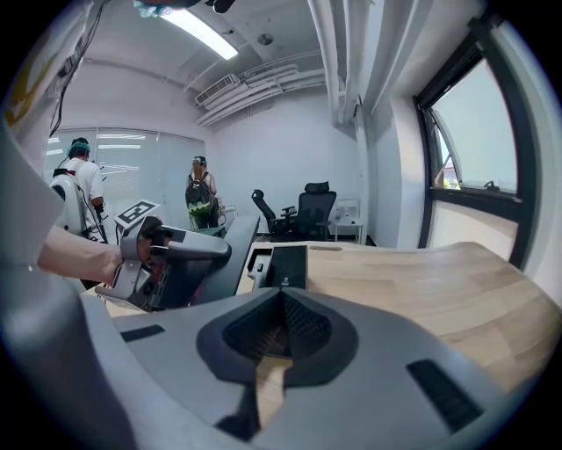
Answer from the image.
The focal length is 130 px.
What is the distance between the camera and the spot at pixel (x=196, y=113)? In metres, please.
2.14 m

Would you say the spot at pixel (x=353, y=200) lies more than 0.92 m from where the camera is?
yes

what's the real distance the spot at pixel (x=226, y=250) to the spot at pixel (x=285, y=103)
In metres, please.
2.81 m

Check whether the spot at pixel (x=226, y=250) lies at a greater depth than the spot at pixel (x=320, y=108).
no

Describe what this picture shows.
A wide-angle view from a gripper shows a wooden table with a black object on it, another handheld device gripped by a person's hand at the left, and two people and black office chairs in a white room behind.

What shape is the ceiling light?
A long, straight strip

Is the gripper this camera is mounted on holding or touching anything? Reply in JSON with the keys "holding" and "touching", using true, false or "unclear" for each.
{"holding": false, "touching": "unclear"}

